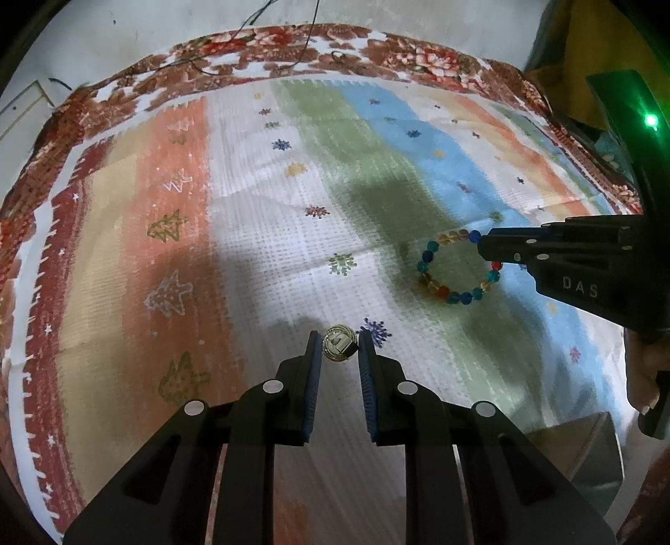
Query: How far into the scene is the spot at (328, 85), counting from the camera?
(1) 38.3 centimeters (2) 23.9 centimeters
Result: (1)
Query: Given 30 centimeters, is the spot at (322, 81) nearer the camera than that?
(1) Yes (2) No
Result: (2)
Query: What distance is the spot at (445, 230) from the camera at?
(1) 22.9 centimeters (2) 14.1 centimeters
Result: (1)
